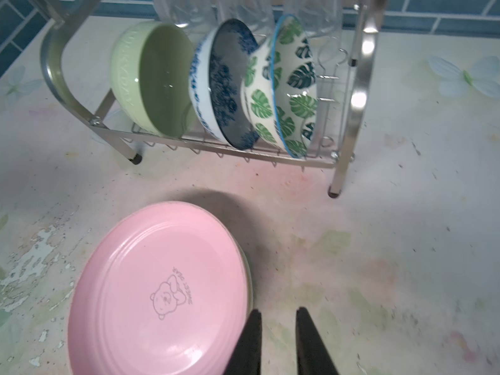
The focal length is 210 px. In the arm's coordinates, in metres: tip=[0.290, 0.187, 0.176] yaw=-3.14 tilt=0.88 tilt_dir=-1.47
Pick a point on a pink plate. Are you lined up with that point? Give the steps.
Pink plate: pixel (158, 318)
Where the gripper would land if lowered vertically: (291, 305)
Gap right in the picture ≈ -0.148 m
Gap up in the picture ≈ -0.012 m
Picture right, in the arm's axes = (cos(yaw), sin(yaw)) = (cos(-3.14), sin(-3.14)) = (-1.000, -0.002)
Picture up, in the arm's axes = (-sin(yaw), cos(yaw)) = (0.002, -1.000)
Move = gap right × picture right + gap up × picture up = -0.148 × (-1.000, -0.002) + (-0.012) × (0.002, -1.000) = (0.148, 0.012) m
Goal = tip + move = (0.290, 0.187) + (0.148, 0.012) = (0.438, 0.199) m
Distance to move = √(0.148² + 0.012²) = 0.148 m
Lined up (within 0.02 m)? 0.148 ≥ 0.02, so no
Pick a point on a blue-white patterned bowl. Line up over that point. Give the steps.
Blue-white patterned bowl: pixel (221, 88)
Where the gripper would land if lowered vertically: (291, 305)
Gap right in the picture ≈ -0.076 m
Gap up in the picture ≈ 0.232 m
Picture right, in the arm's axes = (cos(yaw), sin(yaw)) = (cos(-3.14), sin(-3.14)) = (-1.000, -0.002)
Picture up, in the arm's axes = (-sin(yaw), cos(yaw)) = (0.002, -1.000)
Move = gap right × picture right + gap up × picture up = -0.076 × (-1.000, -0.002) + 0.232 × (0.002, -1.000) = (0.076, -0.232) m
Goal = tip + move = (0.290, 0.187) + (0.076, -0.232) = (0.366, -0.045) m
Distance to move = √(0.076² + (-0.232)²) = 0.244 m
Lined up already (within 0.02 m)? 0.244 ≥ 0.02, so no
